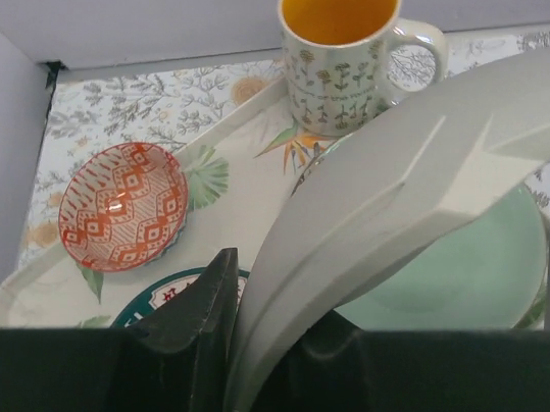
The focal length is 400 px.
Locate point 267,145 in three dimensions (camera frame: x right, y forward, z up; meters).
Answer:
(-0.007, 0.393, 0.059)

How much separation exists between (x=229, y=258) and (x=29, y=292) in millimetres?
335

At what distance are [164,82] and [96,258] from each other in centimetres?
22.1

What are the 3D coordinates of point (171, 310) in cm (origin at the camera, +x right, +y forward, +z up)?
(-2.3, 8.8, -2.3)

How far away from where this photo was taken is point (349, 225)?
0.220 feet

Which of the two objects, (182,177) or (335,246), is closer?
(335,246)

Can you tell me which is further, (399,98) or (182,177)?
(399,98)

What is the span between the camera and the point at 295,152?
15.17 inches

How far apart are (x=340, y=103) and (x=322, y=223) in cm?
27.9

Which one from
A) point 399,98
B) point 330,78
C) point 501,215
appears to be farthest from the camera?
point 399,98

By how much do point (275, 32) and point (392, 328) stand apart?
0.32m

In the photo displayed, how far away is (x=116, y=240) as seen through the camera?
0.36 metres

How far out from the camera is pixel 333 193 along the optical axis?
74 millimetres

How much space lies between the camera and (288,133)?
15.55 inches

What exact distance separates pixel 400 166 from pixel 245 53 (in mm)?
423

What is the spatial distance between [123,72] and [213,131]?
0.16 meters

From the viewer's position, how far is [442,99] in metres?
0.07

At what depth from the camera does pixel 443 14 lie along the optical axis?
0.42m

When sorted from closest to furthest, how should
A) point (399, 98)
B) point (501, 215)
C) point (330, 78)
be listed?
point (330, 78), point (501, 215), point (399, 98)

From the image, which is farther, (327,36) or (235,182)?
(235,182)

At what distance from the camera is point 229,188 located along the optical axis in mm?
381

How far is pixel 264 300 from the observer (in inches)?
3.13

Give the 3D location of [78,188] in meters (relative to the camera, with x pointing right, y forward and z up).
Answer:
(-0.177, 0.350, 0.016)
